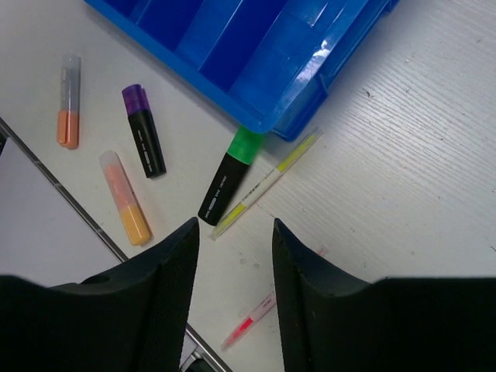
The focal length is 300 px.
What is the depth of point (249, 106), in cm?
29.4
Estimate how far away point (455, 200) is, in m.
0.235
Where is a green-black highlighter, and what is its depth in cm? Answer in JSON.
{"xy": [243, 149], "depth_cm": 28.7}
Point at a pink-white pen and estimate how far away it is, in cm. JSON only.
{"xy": [267, 304], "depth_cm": 29.6}
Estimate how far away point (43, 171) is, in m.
0.417
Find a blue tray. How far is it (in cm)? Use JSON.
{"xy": [266, 58], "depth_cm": 28.7}
